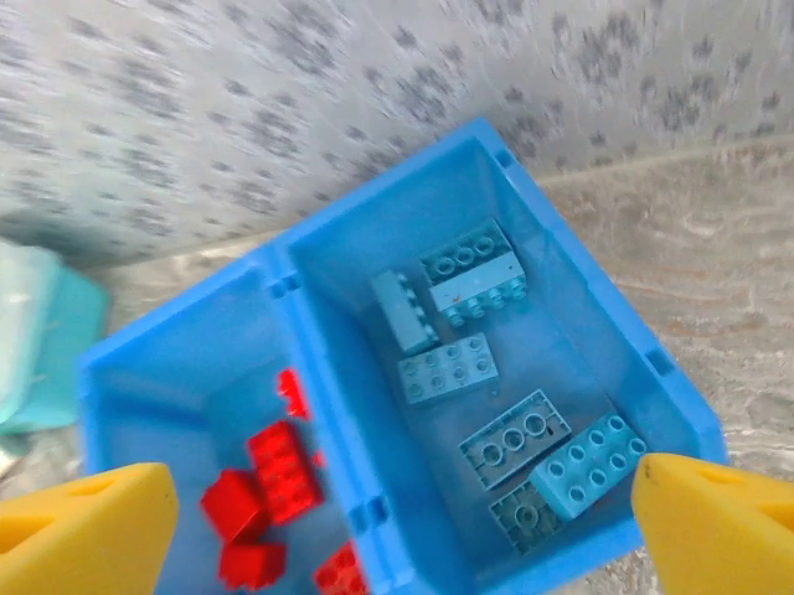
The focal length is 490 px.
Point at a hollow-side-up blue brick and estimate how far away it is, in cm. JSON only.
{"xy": [522, 513], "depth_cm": 28.3}
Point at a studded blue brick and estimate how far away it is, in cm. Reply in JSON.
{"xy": [579, 471], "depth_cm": 26.8}
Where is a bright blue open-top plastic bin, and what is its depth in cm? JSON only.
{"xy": [180, 384], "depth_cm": 37.0}
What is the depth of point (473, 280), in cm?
33.4
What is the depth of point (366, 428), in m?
0.250
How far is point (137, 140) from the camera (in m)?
0.360
